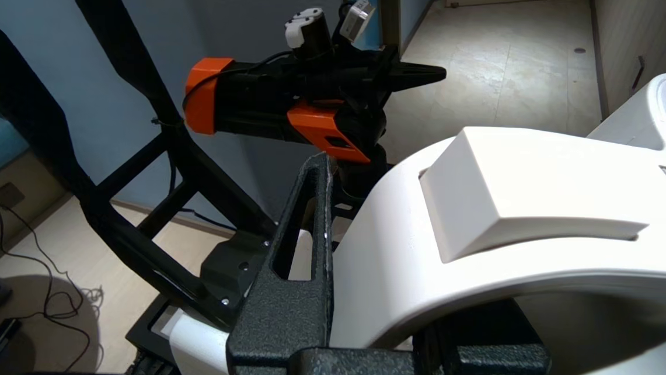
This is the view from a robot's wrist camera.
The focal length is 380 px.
Input: how far away is the spot at pixel (112, 331) from the camera in this shot
Output: It's roughly 4.1 ft from the lens.
Input: Work out how far the spot at pixel (203, 301) is from the camera's viewpoint.
Output: The spot at pixel (203, 301) sits about 0.9 ft away.
Input: Depth of the spot at pixel (519, 114) from the viewer?
Output: Close to 5.9 ft.
Input: What is the distance between the camera and the spot at pixel (526, 70)?
Output: It's 6.8 ft away.
Input: Would you say the spot at pixel (656, 24) lies more than 2 ft from where the camera is? Reply YES or NO.
Output: YES.
Input: Is the spot at pixel (207, 340) further away from the camera than the spot at pixel (27, 99)? Reply YES or NO.
Output: YES.
Input: how far between the spot at pixel (203, 301) and the spot at pixel (526, 70)
Output: I'd say 7.5 ft.
